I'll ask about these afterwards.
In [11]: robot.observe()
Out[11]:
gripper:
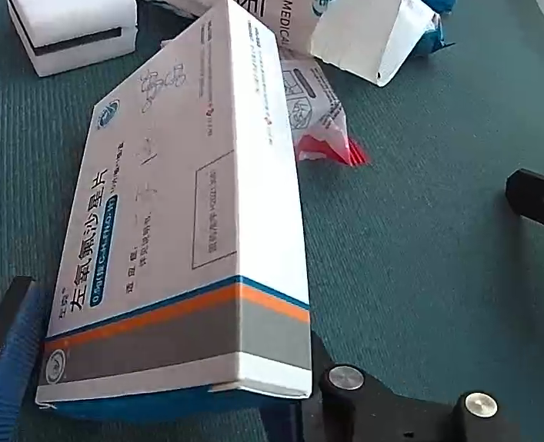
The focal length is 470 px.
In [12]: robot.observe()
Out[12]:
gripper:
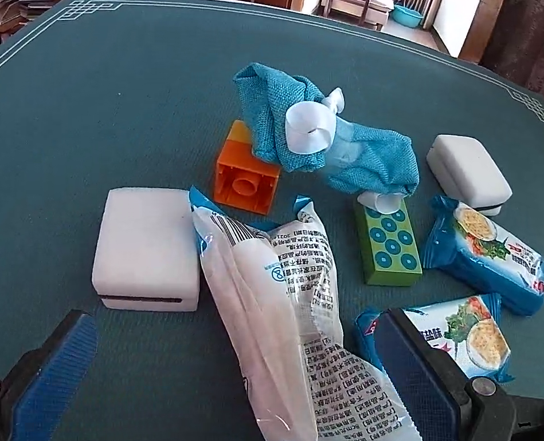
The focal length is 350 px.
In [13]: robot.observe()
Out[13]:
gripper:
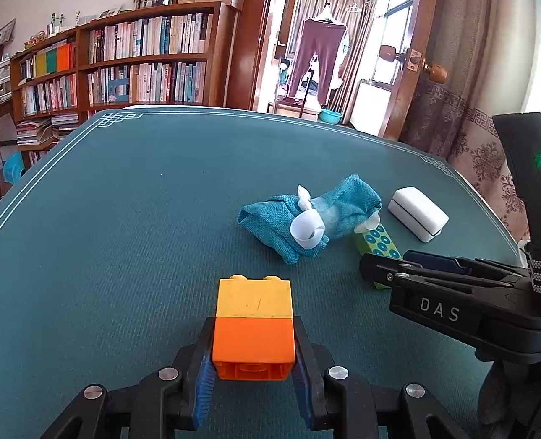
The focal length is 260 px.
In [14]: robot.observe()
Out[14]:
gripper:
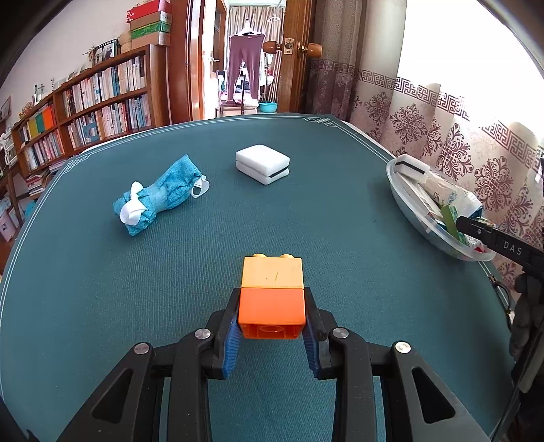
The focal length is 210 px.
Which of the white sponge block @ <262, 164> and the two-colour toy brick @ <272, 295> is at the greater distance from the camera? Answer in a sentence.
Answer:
In this photo, of the white sponge block @ <262, 164> and the two-colour toy brick @ <272, 295>, the more distant one is the white sponge block.
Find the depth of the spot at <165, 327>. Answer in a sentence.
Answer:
The spot at <165, 327> appears at a camera distance of 13.2 cm.
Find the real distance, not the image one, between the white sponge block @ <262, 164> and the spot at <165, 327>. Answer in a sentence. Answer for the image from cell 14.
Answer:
The direct distance between the white sponge block @ <262, 164> and the spot at <165, 327> works out to 20.1 cm.
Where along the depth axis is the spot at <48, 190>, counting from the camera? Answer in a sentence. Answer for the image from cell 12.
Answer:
The distance from the camera to the spot at <48, 190> is 18.1 cm.
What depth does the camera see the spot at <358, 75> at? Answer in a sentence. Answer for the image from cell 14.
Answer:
The spot at <358, 75> has a depth from the camera of 61.9 cm.
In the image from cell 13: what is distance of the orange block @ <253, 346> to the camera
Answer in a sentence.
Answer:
The orange block @ <253, 346> sits 8.7 cm from the camera.
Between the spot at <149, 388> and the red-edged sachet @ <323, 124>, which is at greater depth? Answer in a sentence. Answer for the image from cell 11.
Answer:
Of the spot at <149, 388> and the red-edged sachet @ <323, 124>, the camera is farther from the red-edged sachet @ <323, 124>.
